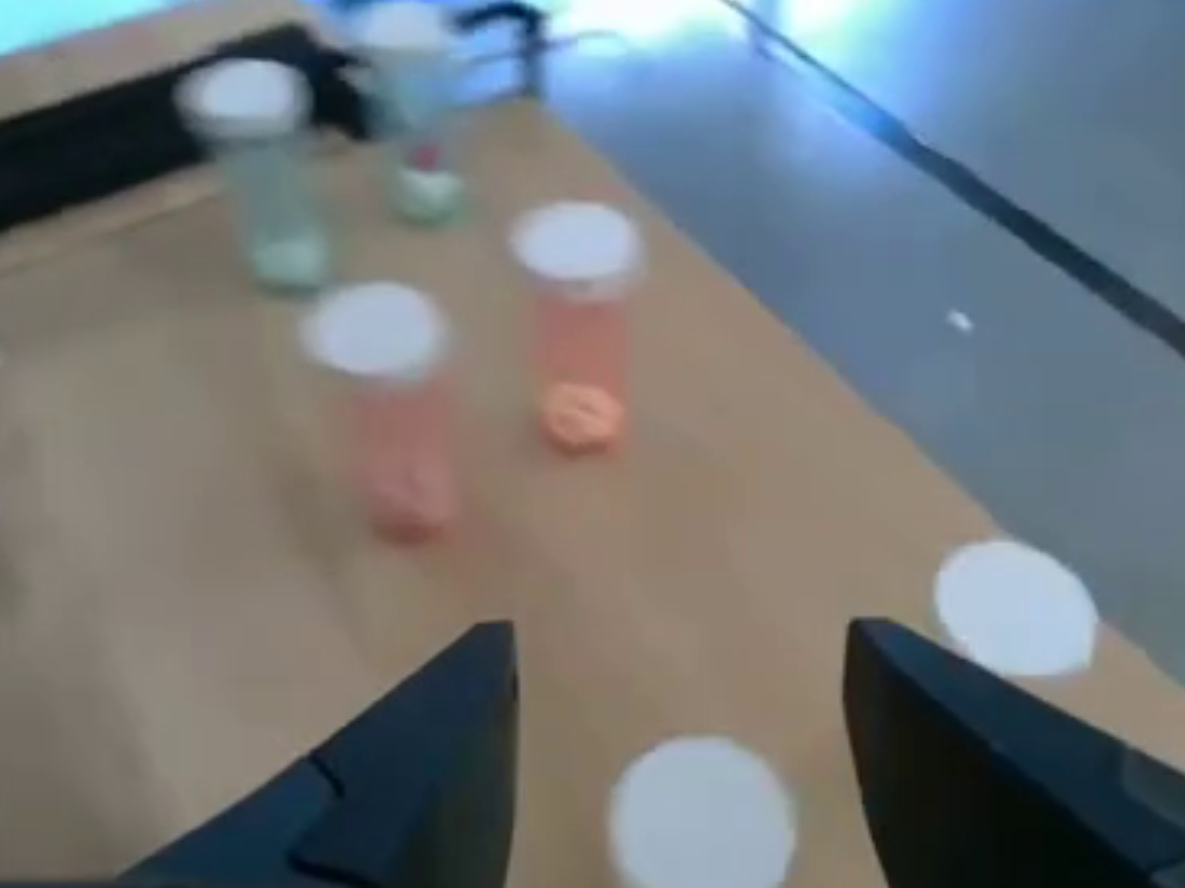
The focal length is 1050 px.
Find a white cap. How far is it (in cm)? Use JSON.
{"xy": [702, 834], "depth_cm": 14.9}
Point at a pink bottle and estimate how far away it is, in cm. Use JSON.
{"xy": [372, 330], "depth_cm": 21.3}
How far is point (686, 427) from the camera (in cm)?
28.1
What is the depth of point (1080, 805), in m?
0.07
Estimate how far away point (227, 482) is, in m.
0.27
